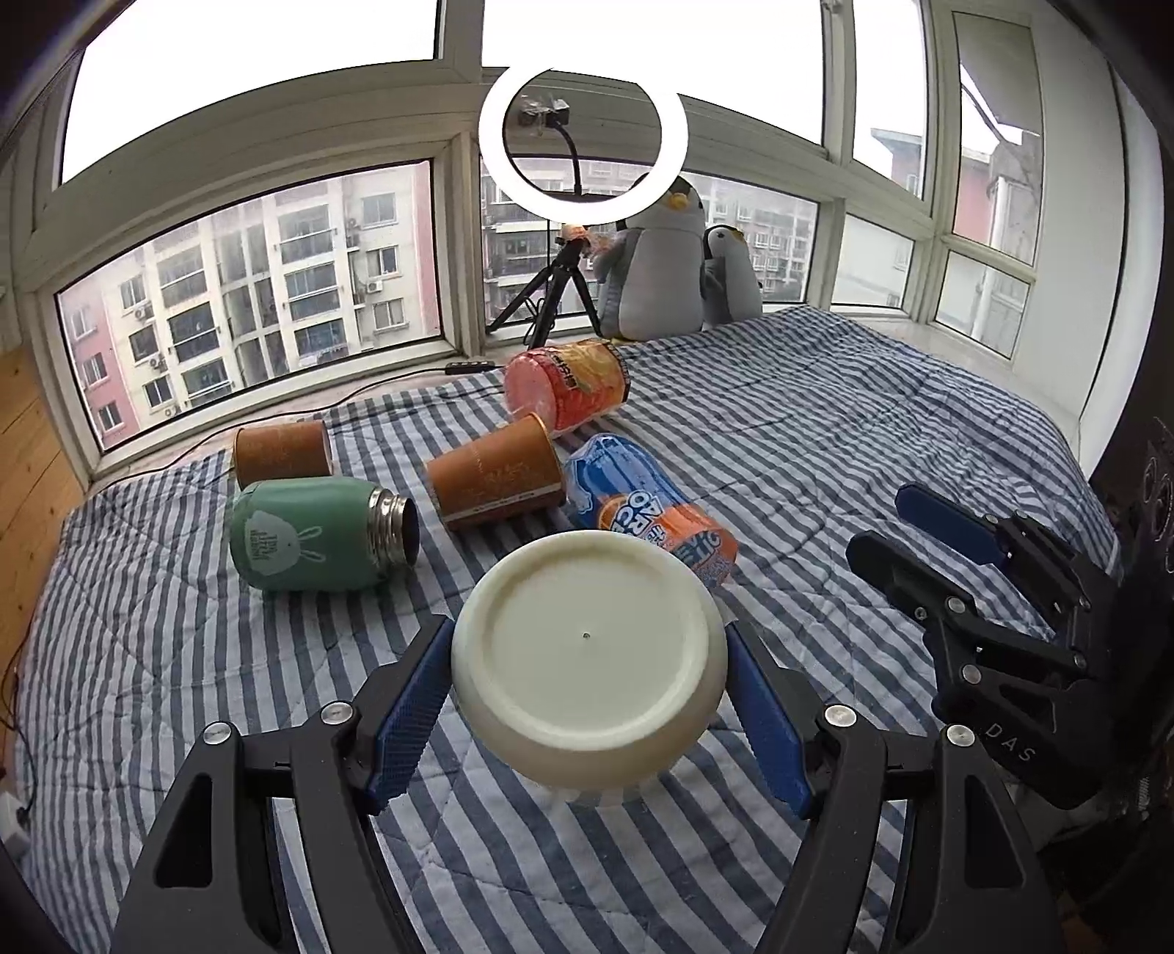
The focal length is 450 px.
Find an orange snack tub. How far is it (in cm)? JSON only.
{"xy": [569, 386], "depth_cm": 37.8}
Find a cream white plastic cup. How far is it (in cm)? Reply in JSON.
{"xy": [588, 661], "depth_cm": 10.5}
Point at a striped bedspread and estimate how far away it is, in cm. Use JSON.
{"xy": [844, 412], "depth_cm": 49.8}
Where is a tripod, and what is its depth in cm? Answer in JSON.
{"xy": [558, 284], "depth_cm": 55.9}
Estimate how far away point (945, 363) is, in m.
0.576
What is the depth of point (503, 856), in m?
0.151
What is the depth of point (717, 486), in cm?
37.0
